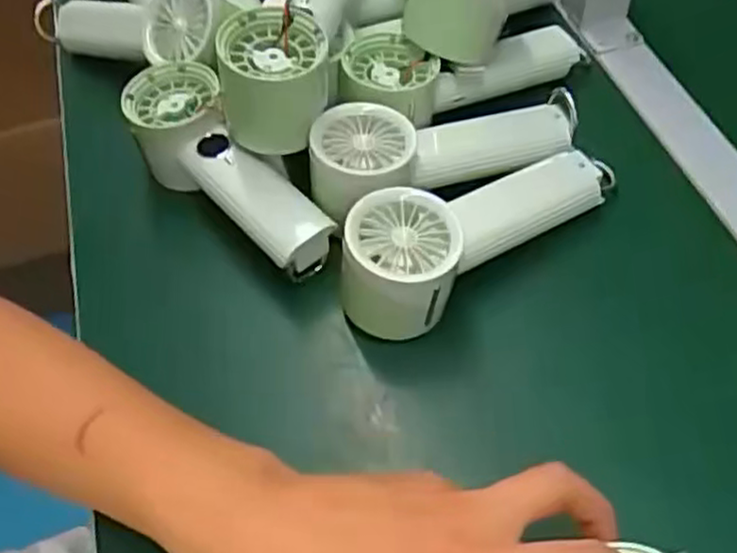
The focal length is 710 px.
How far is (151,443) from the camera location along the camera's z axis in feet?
0.97

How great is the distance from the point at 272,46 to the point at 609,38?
0.28 metres

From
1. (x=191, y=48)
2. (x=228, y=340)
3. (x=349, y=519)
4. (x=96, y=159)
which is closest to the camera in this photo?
(x=349, y=519)

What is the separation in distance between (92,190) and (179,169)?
0.20 metres

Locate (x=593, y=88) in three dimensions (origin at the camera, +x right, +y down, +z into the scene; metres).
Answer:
(0.158, -0.133, 0.501)

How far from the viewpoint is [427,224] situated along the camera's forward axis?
0.39 metres

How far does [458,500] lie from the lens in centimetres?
27.7

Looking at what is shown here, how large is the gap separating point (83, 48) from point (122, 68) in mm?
58

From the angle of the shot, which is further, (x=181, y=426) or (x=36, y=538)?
(x=36, y=538)

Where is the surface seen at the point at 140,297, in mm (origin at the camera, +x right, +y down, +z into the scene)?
(-220, 20, 684)

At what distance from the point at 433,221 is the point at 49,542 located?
311mm

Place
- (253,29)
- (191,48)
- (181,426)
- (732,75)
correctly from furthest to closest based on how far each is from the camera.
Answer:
(732,75), (191,48), (253,29), (181,426)

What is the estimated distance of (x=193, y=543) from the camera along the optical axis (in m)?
0.27

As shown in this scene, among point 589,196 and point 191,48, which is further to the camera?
point 191,48

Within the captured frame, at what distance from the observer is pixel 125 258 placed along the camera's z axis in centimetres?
66.9

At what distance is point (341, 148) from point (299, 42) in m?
0.07

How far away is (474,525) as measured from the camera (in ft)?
0.88

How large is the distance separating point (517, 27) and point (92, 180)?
1.235 ft

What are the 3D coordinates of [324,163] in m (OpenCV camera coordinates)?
(-0.025, -0.065, 0.409)

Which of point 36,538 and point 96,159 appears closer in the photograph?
point 36,538

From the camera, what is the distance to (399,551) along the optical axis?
0.26m

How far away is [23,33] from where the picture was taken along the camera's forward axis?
3.421 feet

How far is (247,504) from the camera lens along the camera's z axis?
0.900 feet
